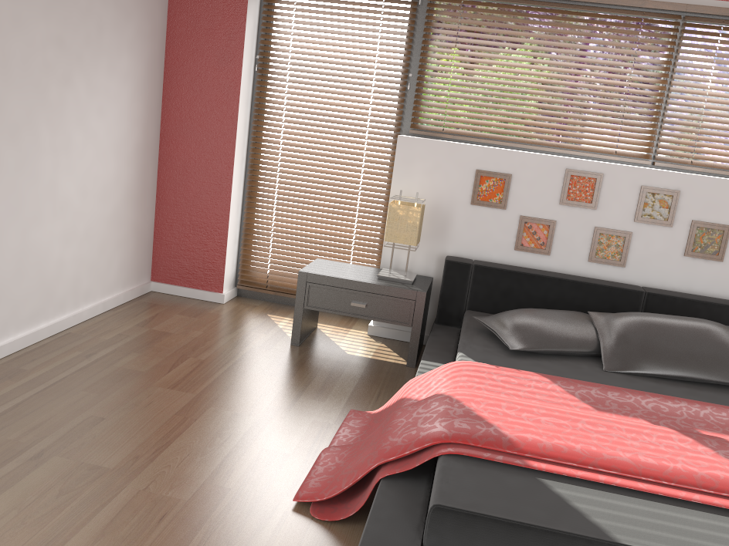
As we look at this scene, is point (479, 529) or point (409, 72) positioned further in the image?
point (409, 72)

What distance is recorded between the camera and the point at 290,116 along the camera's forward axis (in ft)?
14.0

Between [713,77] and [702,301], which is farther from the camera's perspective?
[713,77]

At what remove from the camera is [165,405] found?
287 cm

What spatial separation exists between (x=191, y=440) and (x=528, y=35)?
2.87 meters

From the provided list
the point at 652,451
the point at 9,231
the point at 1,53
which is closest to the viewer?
the point at 652,451

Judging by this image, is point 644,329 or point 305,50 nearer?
point 644,329

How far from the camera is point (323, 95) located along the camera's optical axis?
13.9 feet

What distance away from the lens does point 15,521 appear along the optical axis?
6.57ft

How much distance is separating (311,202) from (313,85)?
726mm

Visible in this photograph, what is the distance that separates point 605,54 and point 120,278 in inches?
122

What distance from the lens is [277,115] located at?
4280 millimetres

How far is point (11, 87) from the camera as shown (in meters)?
2.92

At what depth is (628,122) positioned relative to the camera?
392 cm

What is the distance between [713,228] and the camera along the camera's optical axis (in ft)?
12.0

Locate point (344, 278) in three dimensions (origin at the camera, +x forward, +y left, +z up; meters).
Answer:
(3.67, 0.11, -0.03)

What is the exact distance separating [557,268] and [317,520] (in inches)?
88.2

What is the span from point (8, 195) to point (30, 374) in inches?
31.1

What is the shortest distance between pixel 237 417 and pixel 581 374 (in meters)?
1.48

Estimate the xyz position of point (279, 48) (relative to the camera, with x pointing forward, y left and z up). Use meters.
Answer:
(4.22, 0.53, 1.39)

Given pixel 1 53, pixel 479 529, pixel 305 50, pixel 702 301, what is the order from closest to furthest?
1. pixel 479 529
2. pixel 1 53
3. pixel 702 301
4. pixel 305 50

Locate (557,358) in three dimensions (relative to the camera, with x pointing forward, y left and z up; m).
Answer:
(3.14, -0.89, -0.39)

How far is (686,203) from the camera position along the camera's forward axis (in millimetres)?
3679
